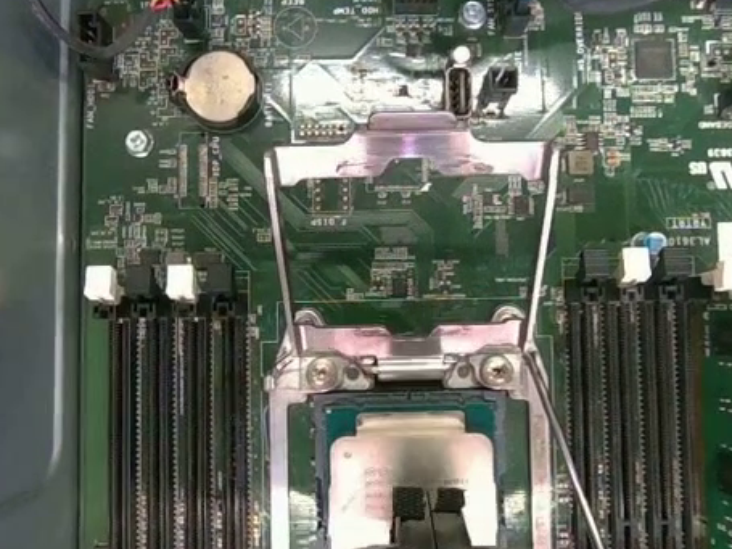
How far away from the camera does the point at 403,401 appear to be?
0.17 m

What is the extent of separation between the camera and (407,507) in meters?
0.15

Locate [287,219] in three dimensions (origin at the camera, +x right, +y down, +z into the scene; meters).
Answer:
(-0.022, -0.015, 0.178)

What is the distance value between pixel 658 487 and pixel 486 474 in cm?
4.8

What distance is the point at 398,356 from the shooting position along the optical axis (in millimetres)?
169

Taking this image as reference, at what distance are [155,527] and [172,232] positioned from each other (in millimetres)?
80

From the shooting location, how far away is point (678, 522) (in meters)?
0.17

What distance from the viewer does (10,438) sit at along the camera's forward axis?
0.493ft

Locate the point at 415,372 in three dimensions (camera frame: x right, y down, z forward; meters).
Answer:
(0.013, 0.026, 0.169)

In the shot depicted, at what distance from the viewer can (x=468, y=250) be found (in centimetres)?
17.6

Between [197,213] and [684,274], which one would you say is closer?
[684,274]

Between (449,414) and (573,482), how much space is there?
3.7 centimetres

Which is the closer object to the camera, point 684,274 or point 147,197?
point 684,274

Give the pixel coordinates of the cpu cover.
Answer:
(412,150)

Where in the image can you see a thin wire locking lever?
[565, 459]

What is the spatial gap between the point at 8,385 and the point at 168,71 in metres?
0.09

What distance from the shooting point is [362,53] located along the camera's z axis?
7.09 inches

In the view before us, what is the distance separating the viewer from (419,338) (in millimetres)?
171
